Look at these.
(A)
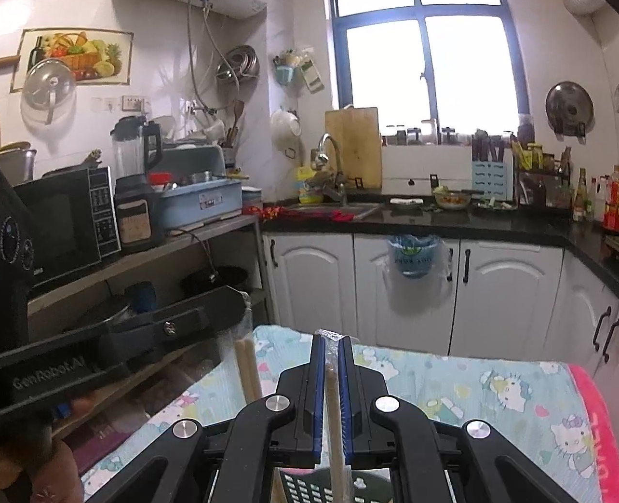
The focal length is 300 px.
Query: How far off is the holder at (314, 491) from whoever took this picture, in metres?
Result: Approximately 0.22m
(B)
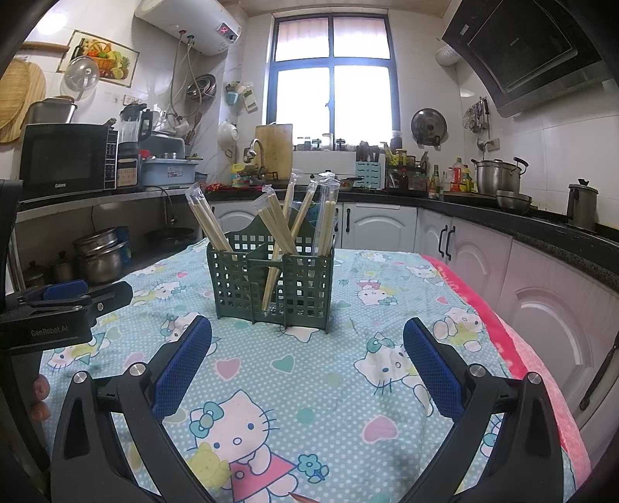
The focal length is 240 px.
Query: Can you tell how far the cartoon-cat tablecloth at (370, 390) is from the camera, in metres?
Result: Approximately 0.20m
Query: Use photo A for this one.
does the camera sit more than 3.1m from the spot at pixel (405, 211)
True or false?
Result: False
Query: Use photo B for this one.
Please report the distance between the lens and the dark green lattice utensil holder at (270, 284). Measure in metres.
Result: Approximately 0.32m
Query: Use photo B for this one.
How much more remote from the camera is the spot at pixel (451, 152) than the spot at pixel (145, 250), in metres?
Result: Approximately 0.28m
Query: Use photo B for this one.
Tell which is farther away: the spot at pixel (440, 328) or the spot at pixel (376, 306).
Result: The spot at pixel (376, 306)
